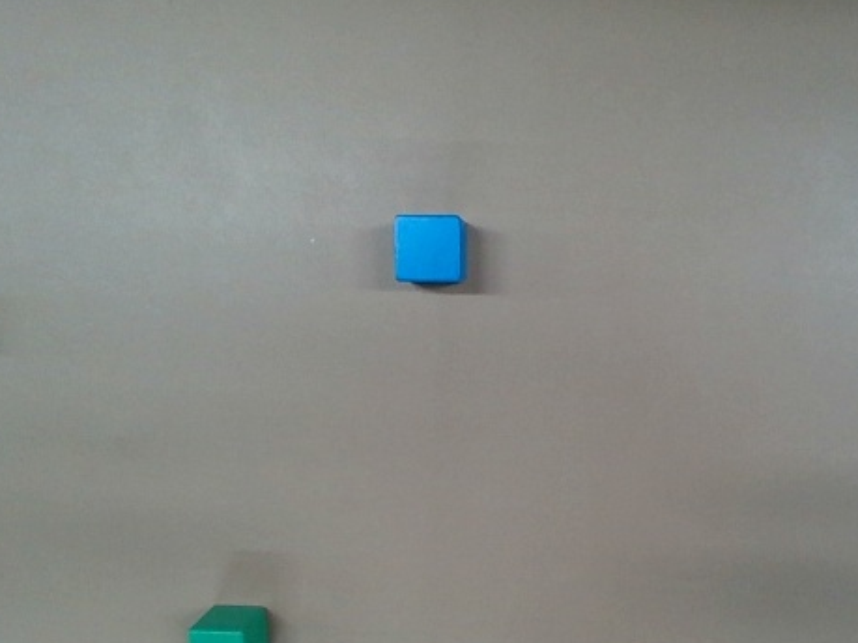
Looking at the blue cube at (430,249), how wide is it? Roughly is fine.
2 in
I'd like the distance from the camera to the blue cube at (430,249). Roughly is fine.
21 in
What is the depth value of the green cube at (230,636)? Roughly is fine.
24 in
